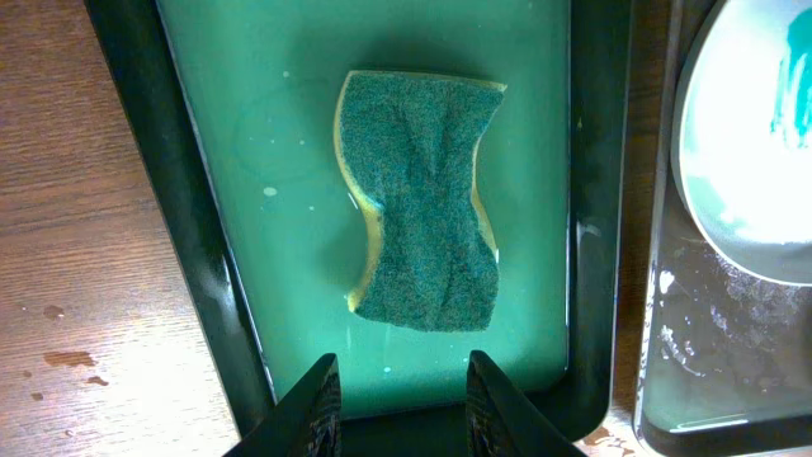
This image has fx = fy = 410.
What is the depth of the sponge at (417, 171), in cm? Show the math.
Actual span: about 11.4 cm
Endpoints: (411, 327), (421, 74)
Apparent span = sqrt((421 - 411)^2 + (327 - 74)^2) = 253 px
Distance from the camera = focal length * actual span / apparent span = 410 * 11.4 / 253 = 18.5 cm
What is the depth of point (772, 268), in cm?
23.2
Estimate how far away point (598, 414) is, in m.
0.21
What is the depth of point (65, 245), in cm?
20.8
